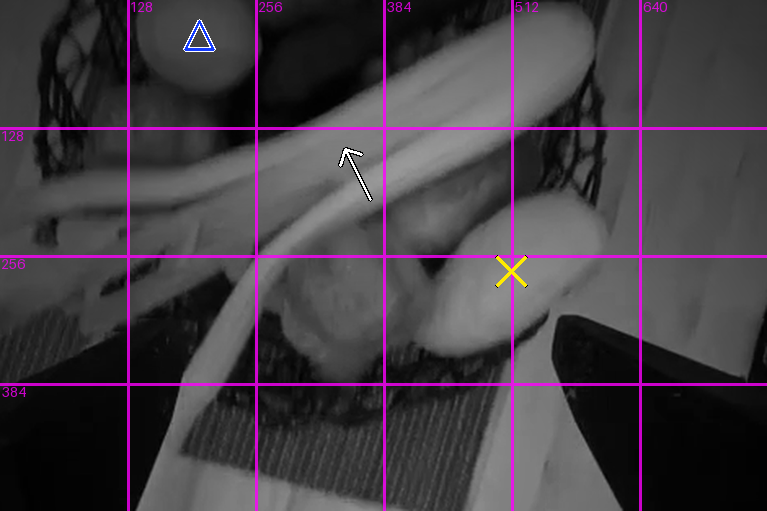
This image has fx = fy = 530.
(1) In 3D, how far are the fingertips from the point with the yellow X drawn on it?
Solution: About 17.3cm.
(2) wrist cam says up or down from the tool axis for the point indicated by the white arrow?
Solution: Needs to go up.
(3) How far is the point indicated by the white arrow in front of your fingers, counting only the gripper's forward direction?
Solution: About 16.6cm, forward only.
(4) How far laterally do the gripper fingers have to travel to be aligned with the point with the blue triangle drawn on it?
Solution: Roughly 7.5cm left for the point with the blue triangle drawn on it.
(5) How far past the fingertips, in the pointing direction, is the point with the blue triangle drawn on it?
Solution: 18.1cm ahead.
